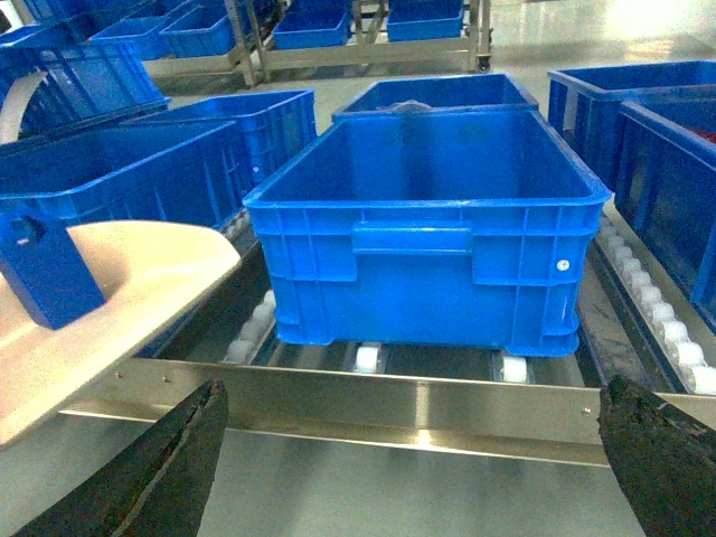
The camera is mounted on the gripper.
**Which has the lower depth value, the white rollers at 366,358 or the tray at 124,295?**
the tray

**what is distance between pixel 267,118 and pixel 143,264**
around 631 mm

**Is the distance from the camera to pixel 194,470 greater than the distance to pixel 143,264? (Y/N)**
N

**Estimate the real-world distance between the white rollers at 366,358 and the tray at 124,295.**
around 232 mm

